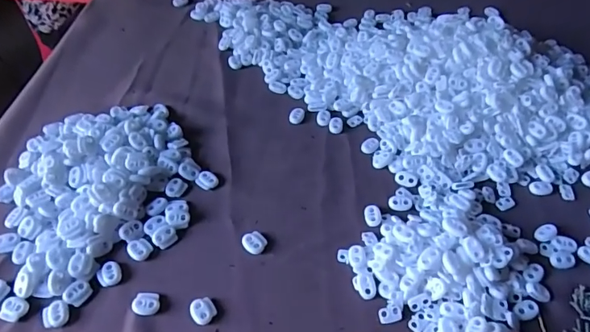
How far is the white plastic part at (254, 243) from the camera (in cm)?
42.5
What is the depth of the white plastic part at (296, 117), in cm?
53.1
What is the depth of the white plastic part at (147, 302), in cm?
38.6
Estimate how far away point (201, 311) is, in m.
0.38
